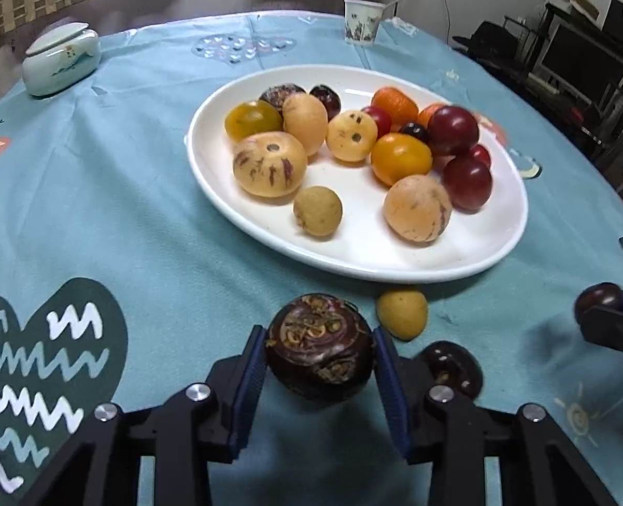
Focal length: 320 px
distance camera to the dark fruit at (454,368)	0.12 m
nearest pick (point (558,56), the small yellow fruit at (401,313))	the small yellow fruit at (401,313)
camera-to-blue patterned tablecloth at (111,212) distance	0.18 m
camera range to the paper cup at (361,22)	0.43 m
